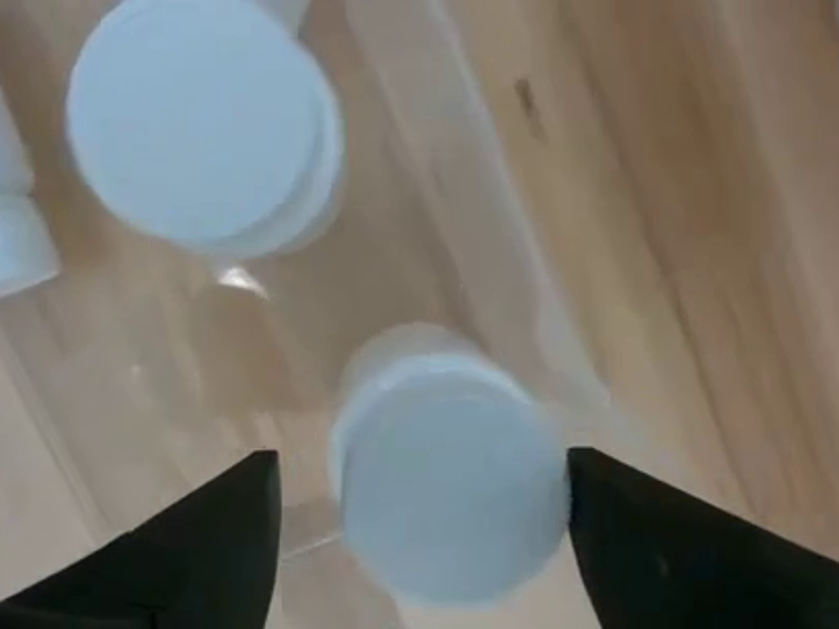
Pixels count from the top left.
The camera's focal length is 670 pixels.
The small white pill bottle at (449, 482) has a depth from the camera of 10.3 centimeters.
